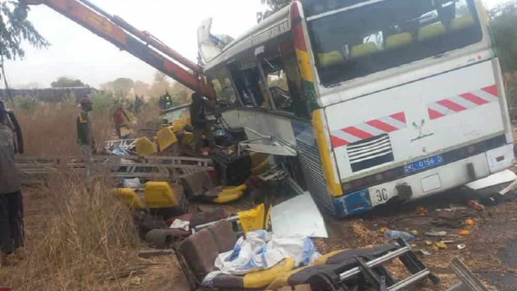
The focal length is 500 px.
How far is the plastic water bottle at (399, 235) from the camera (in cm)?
514.8
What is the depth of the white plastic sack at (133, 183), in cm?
828.9
